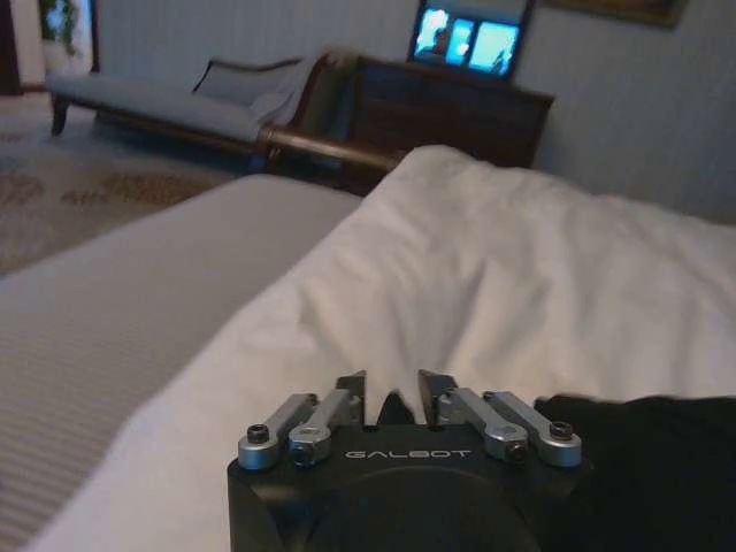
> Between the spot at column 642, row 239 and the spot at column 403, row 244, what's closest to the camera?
spot at column 403, row 244
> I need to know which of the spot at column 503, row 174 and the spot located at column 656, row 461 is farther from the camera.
spot at column 503, row 174
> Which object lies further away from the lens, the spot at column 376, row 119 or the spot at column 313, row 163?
spot at column 313, row 163
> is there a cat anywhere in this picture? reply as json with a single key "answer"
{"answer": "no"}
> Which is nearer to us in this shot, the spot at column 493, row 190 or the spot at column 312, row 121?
spot at column 493, row 190
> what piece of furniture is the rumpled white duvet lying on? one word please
bed
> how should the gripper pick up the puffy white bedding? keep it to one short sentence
pinch a raised fold between the fingers and lift it slowly.
